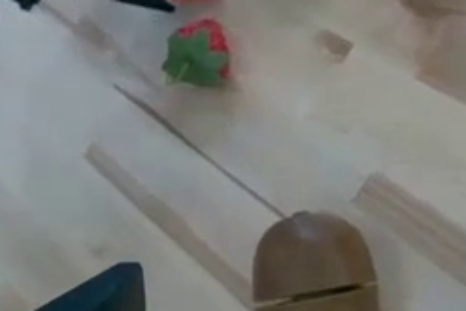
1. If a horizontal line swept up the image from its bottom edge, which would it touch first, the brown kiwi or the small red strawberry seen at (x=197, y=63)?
the brown kiwi
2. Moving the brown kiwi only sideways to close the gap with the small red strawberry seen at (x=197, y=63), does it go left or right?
left
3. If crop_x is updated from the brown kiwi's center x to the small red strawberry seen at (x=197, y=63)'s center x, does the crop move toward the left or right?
left
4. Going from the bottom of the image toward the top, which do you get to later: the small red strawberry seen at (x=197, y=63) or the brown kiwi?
the small red strawberry
